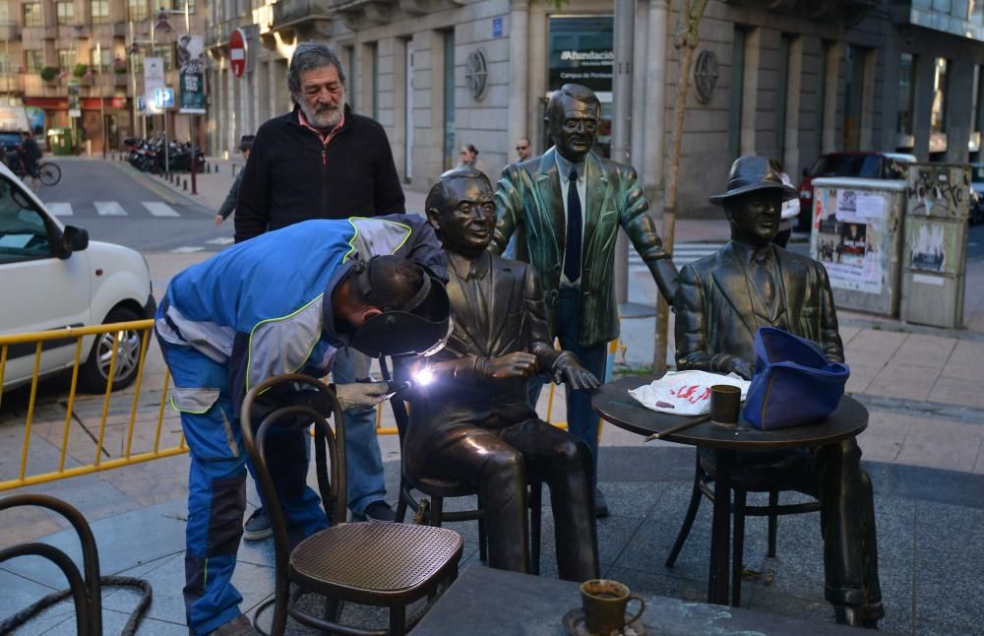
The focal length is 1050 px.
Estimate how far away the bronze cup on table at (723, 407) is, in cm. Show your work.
Opposite edges: (725, 384), (725, 424)
True span ≈ 12.4 cm
Apparent span = 424 - 384 = 40 px
Depth = focal length × true span / apparent span = 1050 × 12.4 / 40 = 325.5 cm
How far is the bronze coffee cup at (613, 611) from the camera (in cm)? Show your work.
Opposite edges: (581, 607), (645, 607)
True span ≈ 12.8 cm
Apparent span = 645 - 581 = 64 px
Depth = focal length × true span / apparent span = 1050 × 12.8 / 64 = 210.0 cm
